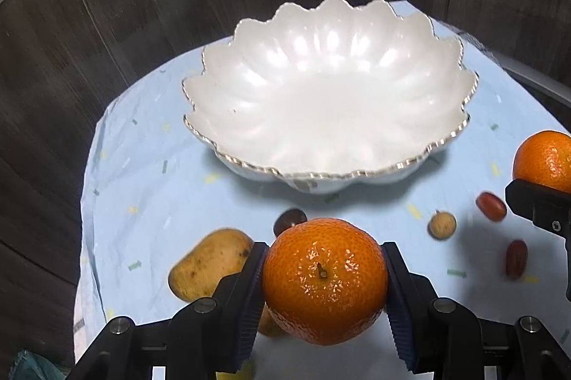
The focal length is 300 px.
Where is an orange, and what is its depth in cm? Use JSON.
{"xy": [323, 272], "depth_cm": 8.8}
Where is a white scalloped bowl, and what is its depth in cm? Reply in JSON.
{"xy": [333, 94], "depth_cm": 32.3}
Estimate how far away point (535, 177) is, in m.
0.115
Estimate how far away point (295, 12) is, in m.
0.344
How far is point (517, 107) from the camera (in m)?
0.294
